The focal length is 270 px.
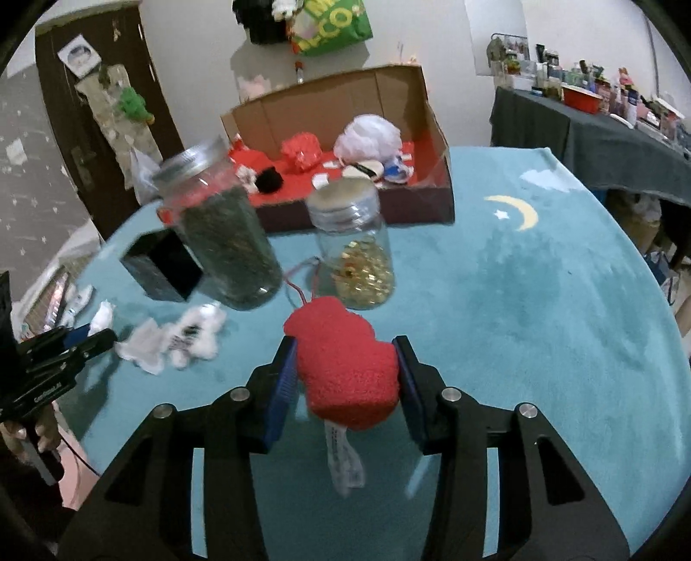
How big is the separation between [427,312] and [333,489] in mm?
118

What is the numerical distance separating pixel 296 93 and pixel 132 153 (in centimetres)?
120.6

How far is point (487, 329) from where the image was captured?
0.466ft

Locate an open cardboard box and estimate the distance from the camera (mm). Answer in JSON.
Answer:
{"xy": [414, 108], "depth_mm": 356}

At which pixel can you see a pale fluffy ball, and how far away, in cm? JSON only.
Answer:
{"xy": [369, 136], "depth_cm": 31.5}

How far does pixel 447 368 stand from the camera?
0.132 meters

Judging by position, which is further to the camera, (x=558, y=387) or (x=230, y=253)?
(x=230, y=253)

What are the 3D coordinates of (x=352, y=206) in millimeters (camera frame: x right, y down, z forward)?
(4, -35, 131)

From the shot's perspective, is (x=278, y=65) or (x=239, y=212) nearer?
(x=239, y=212)

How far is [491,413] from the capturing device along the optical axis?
0.067m

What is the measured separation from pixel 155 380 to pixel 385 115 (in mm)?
463

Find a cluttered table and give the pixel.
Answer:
(603, 121)

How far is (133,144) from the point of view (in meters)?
0.964

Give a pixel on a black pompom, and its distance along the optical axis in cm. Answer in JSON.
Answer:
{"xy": [268, 180], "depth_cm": 33.6}

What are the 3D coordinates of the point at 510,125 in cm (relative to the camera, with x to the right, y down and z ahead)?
(66.5, -59.6, 78.1)

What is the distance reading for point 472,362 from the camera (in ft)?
0.428

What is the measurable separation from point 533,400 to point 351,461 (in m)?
0.098

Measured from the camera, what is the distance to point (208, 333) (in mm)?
175

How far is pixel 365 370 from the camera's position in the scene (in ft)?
0.310

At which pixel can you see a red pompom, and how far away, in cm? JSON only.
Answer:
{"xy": [302, 151], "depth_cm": 36.0}

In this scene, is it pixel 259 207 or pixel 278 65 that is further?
pixel 278 65

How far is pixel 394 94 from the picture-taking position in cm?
34.8
